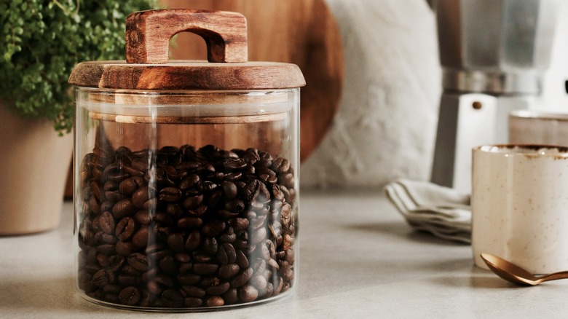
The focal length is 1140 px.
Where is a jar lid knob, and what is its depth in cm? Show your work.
Pixel: (186, 20)
Edge pixels: (126, 35), (245, 33)
Size in the image = sqrt((245 - 126)^2 + (35 - 33)^2) = 119 px
True size ≈ 5.8 cm
Depth = focal length * true size / size in the image = 1140 * 5.8 / 119 = 55.6 cm
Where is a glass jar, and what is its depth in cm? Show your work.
Pixel: (185, 178)
Edge pixels: (185, 9), (185, 309)
Size in the image = 309 - 9 = 300 px
True size ≈ 14.3 cm
Depth = focal length * true size / size in the image = 1140 * 14.3 / 300 = 54.3 cm
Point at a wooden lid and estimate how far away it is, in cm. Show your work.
Pixel: (186, 72)
Edge pixels: (79, 63), (298, 68)
Size in the image = sqrt((298 - 79)^2 + (68 - 63)^2) = 219 px
True size ≈ 10.5 cm
Depth = focal length * true size / size in the image = 1140 * 10.5 / 219 = 54.7 cm
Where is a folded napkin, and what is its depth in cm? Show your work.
Pixel: (432, 208)
Edge pixels: (386, 186), (470, 227)
Size in the image = sqrt((470 - 386)^2 + (227 - 186)^2) = 93 px
True size ≈ 6.2 cm
Depth = focal length * true size / size in the image = 1140 * 6.2 / 93 = 76.0 cm
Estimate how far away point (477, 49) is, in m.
0.808
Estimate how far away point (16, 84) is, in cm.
67.1
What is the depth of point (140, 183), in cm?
54.2
